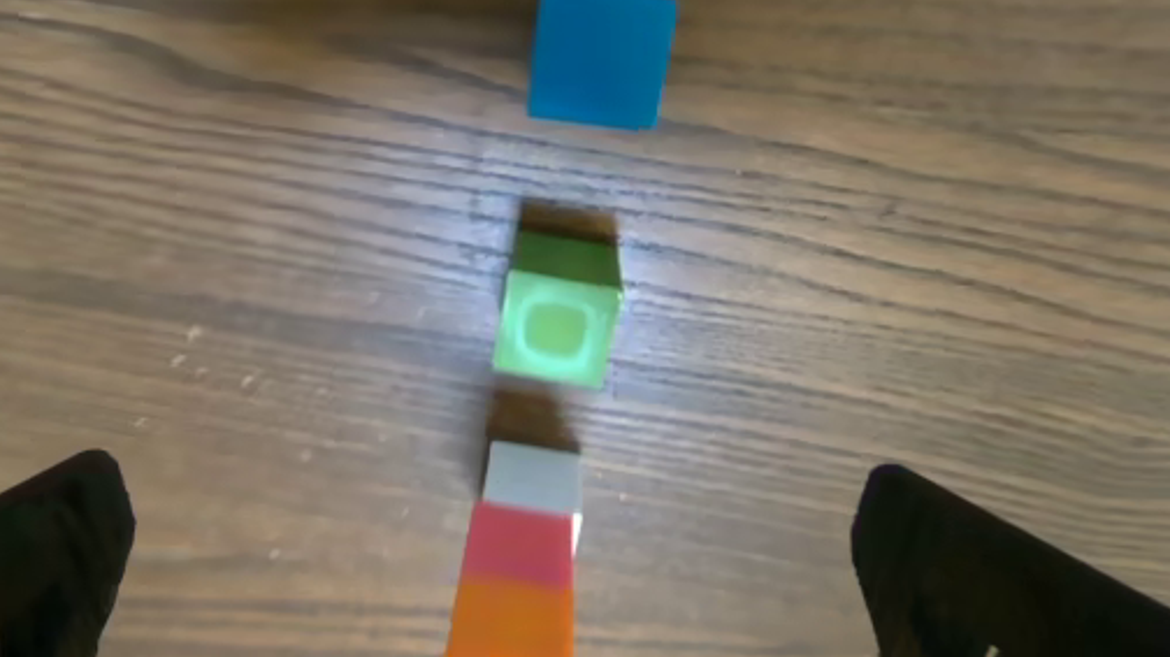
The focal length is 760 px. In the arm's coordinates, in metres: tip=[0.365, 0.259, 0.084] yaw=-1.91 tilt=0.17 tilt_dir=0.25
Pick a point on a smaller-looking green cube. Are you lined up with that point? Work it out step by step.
Smaller-looking green cube: at (565, 286)
Spot straight below the gripper: (524, 292)
Offset right in the picture ~ 0.009 m
Offset up in the picture ~ 0.002 m
Picture right, in the arm's axes = (cos(yaw), sin(yaw)) = (cos(-1.91), sin(-1.91)) = (-0.333, -0.943)
Picture up, in the arm's axes = (-sin(yaw), cos(yaw)) = (0.943, -0.333)
Move = offset right * picture right + offset up * picture up = 0.009 * (-0.333, -0.943) + 0.002 * (0.943, -0.333) = (-0.001, -0.009) m
Target = tip + move = (0.365, 0.259) + (-0.001, -0.009) = (0.364, 0.250) m
Length of the move = sqrt((-0.001)**2 + (-0.009)**2) = 0.009 m
Lined up (within 0.02 m)? 0.009 < 0.02, so yes
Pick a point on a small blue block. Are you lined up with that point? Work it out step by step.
Small blue block: at (607, 24)
Spot straight below the gripper: (524, 292)
Offset right in the picture ~ 0.013 m
Offset up in the picture ~ 0.057 m
Picture right, in the arm's axes = (cos(yaw), sin(yaw)) = (cos(-1.91), sin(-1.91)) = (-0.333, -0.943)
Picture up, in the arm's axes = (-sin(yaw), cos(yaw)) = (0.943, -0.333)
Move = offset right * picture right + offset up * picture up = 0.013 * (-0.333, -0.943) + 0.057 * (0.943, -0.333) = (0.049, -0.031) m
Target = tip + move = (0.365, 0.259) + (0.049, -0.031) = (0.414, 0.228) m
Length of the move = sqrt(0.049**2 + (-0.031)**2) = 0.058 m
Lined up (within 0.02 m)? 0.058 >= 0.02, so no
